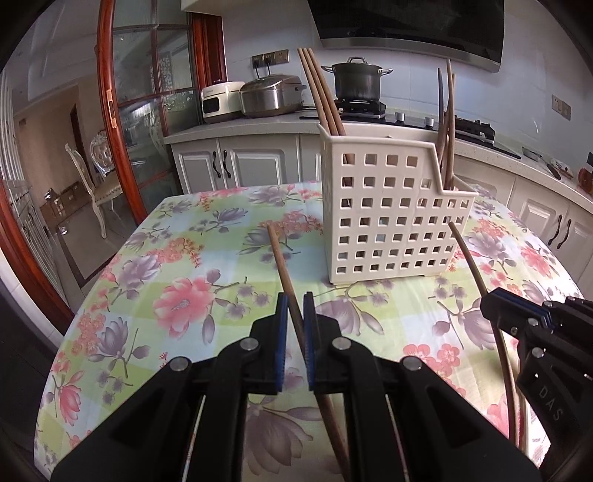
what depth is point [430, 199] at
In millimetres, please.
167 millimetres.
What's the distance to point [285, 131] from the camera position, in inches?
27.6 inches.
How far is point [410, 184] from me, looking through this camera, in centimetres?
16.1 centimetres.
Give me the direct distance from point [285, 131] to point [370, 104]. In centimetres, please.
34.9 centimetres.
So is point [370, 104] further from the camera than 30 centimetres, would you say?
Yep.
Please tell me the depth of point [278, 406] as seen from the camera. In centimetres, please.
13.7 centimetres.
